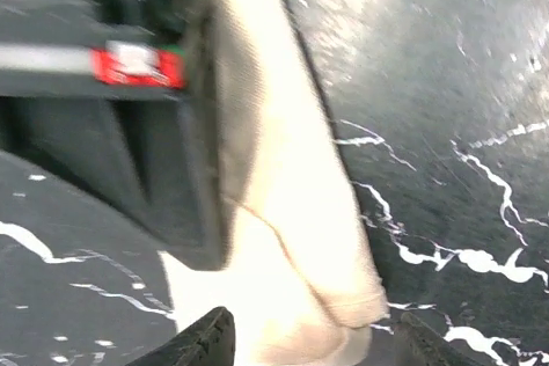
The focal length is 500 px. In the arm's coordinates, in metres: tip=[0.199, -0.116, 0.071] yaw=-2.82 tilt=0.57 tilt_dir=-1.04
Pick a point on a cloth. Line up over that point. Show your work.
Cloth: at (297, 285)
Where the gripper would land: (329, 268)
Error right in the picture: about -0.011 m
Error up in the picture: about -0.006 m
Picture right, in the arm's axes = (cos(yaw), sin(yaw)) = (cos(-2.82), sin(-2.82)) = (-0.949, -0.316)
Picture up, in the arm's axes = (-sin(yaw), cos(yaw)) = (0.316, -0.949)
Move = error right * picture right + error up * picture up = -0.011 * (-0.949, -0.316) + (-0.006) * (0.316, -0.949) = (0.009, 0.009) m
Goal = tip + move = (0.199, -0.116) + (0.009, 0.009) = (0.208, -0.107) m
Distance to move = sqrt(0.009^2 + 0.009^2) = 0.013 m
Lined up already (within 0.02 m)? 0.013 < 0.02, so yes
